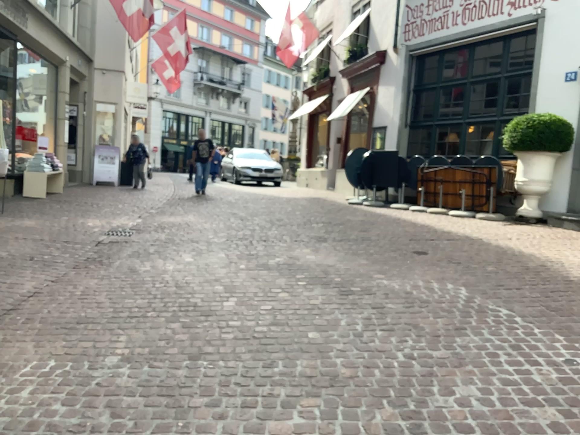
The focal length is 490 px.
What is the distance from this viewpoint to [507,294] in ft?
13.3

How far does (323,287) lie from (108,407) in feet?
7.33

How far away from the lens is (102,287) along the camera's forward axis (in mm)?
4172

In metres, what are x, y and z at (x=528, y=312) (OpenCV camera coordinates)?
(1.80, 0.70, 3.62)

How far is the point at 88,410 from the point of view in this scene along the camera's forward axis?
234 cm

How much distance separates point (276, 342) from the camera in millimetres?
3100

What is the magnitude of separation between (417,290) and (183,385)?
2322mm

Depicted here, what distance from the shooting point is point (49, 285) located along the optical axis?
167 inches

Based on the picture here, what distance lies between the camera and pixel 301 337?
3.17 meters

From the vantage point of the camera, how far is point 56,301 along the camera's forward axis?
3.87 meters

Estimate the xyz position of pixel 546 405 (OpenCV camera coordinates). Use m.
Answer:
(1.27, 0.92, 2.38)

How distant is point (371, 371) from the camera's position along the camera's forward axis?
2721mm

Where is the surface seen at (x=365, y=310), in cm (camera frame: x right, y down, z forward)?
(60, 70, 367)

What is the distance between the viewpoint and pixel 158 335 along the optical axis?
321cm

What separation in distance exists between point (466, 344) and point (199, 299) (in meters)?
2.02

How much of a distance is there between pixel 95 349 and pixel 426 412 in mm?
1972

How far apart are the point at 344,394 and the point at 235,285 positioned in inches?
76.9
